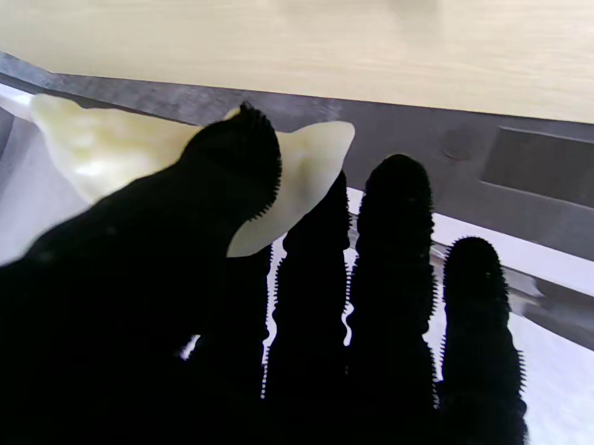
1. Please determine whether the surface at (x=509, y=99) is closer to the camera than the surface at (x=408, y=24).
no
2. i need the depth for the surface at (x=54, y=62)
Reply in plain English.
It's about 591 millimetres away.
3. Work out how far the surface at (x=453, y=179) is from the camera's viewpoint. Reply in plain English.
Close to 314 millimetres.
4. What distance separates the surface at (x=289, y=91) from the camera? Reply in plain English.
The camera is 391 millimetres from the surface at (x=289, y=91).
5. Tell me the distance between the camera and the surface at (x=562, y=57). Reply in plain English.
Close to 207 millimetres.
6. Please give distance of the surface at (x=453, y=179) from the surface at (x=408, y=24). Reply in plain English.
approx 147 millimetres
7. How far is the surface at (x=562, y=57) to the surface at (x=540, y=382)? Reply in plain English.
The distance is about 224 millimetres.
